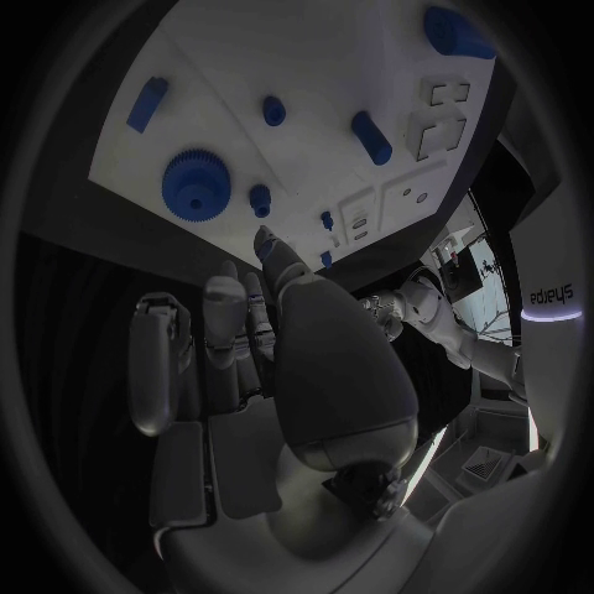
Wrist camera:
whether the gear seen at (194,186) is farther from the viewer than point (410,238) No
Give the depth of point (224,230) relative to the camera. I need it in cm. 18.7 cm
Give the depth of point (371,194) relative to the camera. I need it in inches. 7.5 in
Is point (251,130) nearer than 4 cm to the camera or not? No
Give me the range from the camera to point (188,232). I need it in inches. 6.6 in
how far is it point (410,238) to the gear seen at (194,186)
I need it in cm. 47.6 cm
